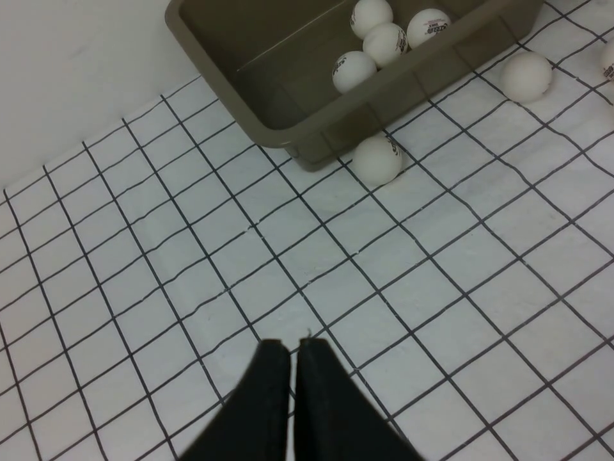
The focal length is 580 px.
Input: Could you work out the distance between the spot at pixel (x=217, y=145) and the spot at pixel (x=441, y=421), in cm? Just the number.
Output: 32.0
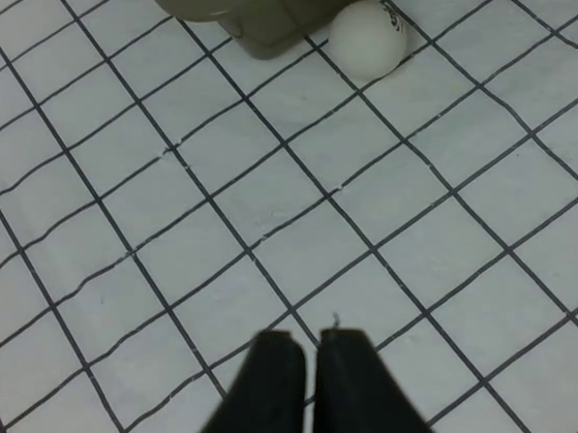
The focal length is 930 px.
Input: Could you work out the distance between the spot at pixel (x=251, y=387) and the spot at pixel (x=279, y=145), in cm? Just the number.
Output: 38.3
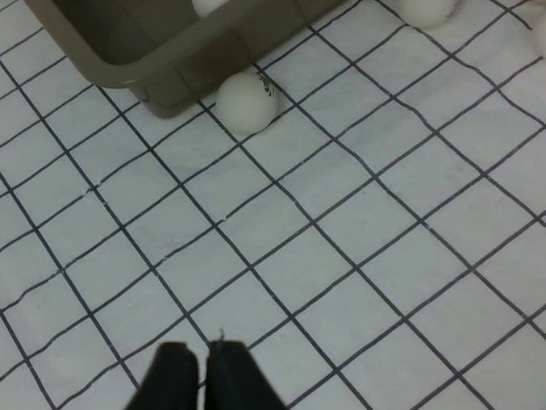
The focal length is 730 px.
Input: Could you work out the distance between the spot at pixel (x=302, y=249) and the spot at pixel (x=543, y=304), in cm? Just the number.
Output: 13.1
